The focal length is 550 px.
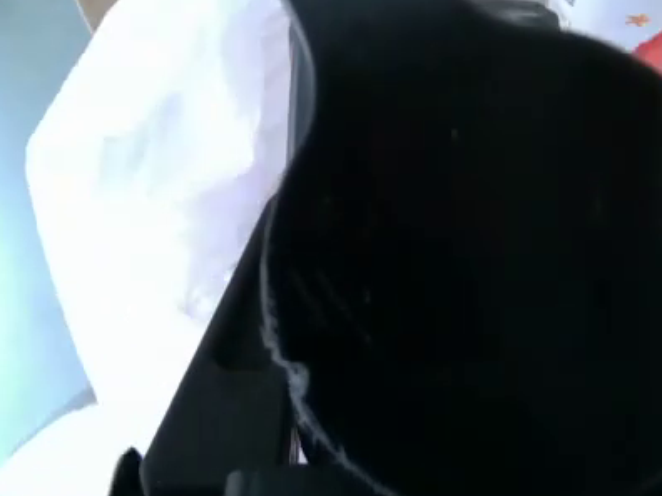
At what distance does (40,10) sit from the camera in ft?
4.545

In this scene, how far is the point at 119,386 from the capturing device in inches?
6.98

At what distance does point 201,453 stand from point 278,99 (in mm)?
129

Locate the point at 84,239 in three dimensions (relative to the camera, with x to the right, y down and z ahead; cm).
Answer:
(-7.6, -0.3, 17.1)

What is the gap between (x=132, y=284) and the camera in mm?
181

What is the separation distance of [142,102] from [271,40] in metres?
0.043

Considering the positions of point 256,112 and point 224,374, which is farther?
point 256,112

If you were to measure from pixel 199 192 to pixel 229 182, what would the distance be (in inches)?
0.41

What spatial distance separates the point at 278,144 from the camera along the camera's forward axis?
0.610 feet

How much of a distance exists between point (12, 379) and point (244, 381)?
4.653 ft

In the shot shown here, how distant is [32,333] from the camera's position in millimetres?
1271

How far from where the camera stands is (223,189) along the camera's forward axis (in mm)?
184

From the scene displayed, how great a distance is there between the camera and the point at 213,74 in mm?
166

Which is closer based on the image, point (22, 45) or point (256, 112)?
point (256, 112)

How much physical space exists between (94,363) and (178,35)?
105 mm

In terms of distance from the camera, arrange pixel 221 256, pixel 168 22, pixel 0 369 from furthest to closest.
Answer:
pixel 0 369 > pixel 221 256 > pixel 168 22

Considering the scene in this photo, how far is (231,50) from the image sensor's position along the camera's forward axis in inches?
6.43

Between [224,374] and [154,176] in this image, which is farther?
[154,176]

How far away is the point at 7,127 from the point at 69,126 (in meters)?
1.449

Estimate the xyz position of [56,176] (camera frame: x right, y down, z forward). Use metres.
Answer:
(-0.081, -0.022, 0.163)

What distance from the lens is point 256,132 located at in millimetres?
179

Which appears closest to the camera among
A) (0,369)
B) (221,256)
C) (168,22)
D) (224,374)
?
(224,374)

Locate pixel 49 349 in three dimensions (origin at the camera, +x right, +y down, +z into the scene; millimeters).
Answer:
(-634, 229, 1256)
